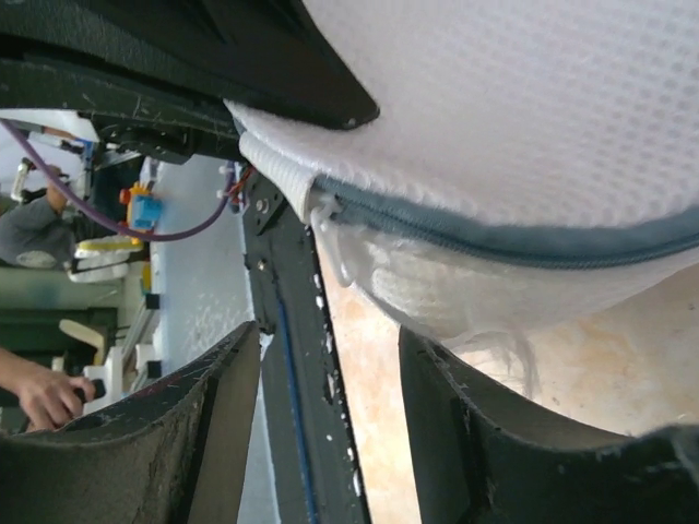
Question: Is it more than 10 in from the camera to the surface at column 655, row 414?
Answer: no

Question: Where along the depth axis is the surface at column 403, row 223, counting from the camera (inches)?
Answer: 3.8

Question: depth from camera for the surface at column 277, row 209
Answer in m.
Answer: 0.408

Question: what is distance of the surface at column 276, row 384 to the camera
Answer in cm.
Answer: 39.1

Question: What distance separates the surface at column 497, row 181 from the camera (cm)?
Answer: 9.7

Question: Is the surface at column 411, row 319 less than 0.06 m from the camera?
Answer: no

